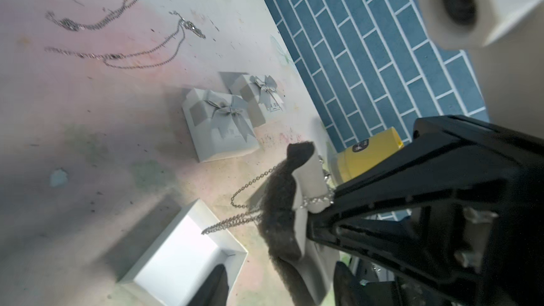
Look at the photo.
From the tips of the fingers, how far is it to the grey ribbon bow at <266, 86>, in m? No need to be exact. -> Approx. 0.27 meters
